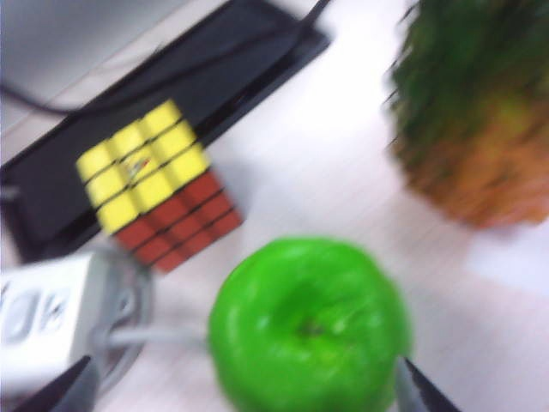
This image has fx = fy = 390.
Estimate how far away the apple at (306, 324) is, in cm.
13.9
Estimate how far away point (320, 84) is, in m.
0.271
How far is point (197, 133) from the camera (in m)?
0.267
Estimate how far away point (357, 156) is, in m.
0.238
